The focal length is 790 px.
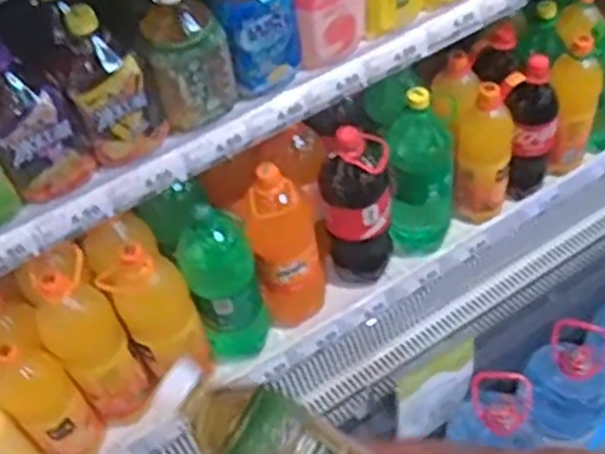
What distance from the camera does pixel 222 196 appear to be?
3.687 ft

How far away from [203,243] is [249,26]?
0.292 m

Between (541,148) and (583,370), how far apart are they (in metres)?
0.347

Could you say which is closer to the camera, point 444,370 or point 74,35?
point 74,35

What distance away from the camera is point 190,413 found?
18.27 inches

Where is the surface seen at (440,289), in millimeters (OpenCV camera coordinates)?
(231, 104, 1312)

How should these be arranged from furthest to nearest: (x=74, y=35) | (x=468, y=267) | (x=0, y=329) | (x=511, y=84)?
1. (x=468, y=267)
2. (x=511, y=84)
3. (x=0, y=329)
4. (x=74, y=35)

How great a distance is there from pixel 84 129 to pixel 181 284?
0.265 metres

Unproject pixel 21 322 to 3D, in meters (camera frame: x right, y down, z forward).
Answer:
(-0.370, 0.125, 1.057)

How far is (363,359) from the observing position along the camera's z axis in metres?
1.276

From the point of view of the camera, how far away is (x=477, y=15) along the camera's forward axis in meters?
1.074

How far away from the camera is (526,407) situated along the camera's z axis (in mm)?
1253

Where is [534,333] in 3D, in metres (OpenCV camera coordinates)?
(0.421, 0.193, 1.422)

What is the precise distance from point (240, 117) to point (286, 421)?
59.2cm

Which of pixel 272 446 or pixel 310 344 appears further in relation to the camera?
pixel 310 344

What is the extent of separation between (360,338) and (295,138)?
1.143ft

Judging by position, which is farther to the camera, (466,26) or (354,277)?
(354,277)

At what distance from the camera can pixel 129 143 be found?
926 mm

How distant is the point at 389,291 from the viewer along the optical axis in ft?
4.191

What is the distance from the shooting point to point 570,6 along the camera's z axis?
121.6cm

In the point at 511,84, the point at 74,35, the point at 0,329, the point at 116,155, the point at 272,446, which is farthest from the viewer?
the point at 511,84

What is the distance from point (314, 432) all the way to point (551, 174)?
988 millimetres

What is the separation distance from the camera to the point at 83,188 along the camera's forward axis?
94.3cm
